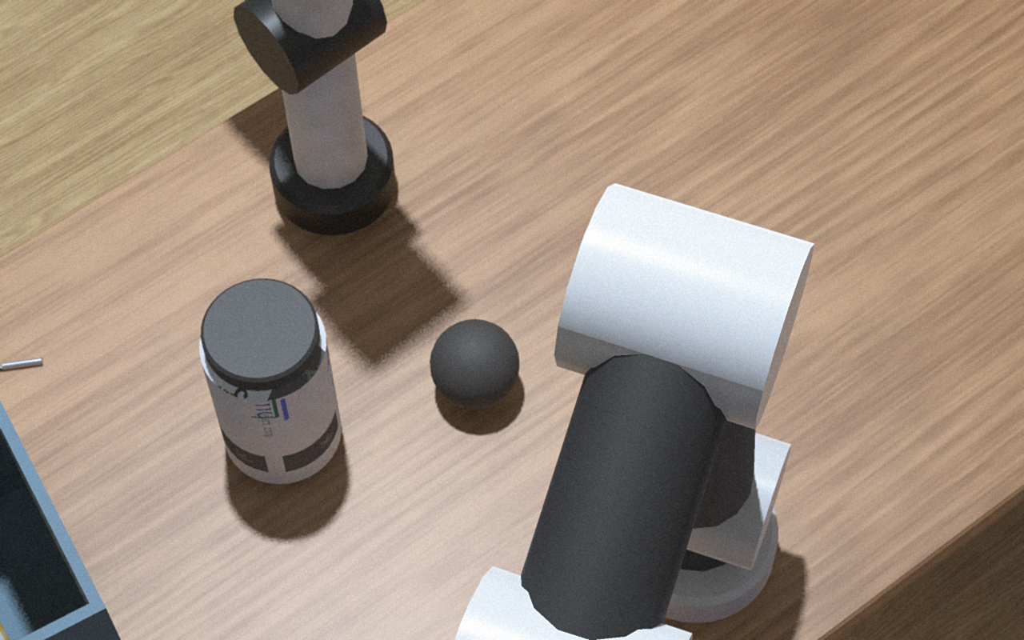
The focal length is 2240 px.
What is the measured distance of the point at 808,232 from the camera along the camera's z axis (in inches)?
58.41

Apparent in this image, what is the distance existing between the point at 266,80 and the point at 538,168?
0.957m

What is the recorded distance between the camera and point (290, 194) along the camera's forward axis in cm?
146.1

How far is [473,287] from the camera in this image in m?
1.466

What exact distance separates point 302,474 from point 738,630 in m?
0.285

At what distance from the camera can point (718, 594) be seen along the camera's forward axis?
4.348ft

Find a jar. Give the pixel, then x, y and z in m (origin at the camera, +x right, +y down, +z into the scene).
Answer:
(270, 380), at (-0.138, 0.035, 1.277)

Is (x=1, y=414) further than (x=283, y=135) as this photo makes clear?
No

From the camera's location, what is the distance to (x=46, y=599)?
1.361m

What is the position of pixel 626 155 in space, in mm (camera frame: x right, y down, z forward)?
(78, -111, 1513)

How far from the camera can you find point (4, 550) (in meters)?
1.377

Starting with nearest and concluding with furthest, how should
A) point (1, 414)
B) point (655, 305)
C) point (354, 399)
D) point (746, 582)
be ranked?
1. point (655, 305)
2. point (1, 414)
3. point (746, 582)
4. point (354, 399)

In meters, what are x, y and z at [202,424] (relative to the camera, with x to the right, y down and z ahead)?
(-0.196, 0.066, 1.420)

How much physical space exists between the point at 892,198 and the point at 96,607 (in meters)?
0.634

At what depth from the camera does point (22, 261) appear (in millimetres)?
1478

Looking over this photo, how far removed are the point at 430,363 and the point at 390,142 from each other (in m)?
0.168

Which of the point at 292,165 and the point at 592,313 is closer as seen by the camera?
the point at 592,313

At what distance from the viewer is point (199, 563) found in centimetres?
137.5
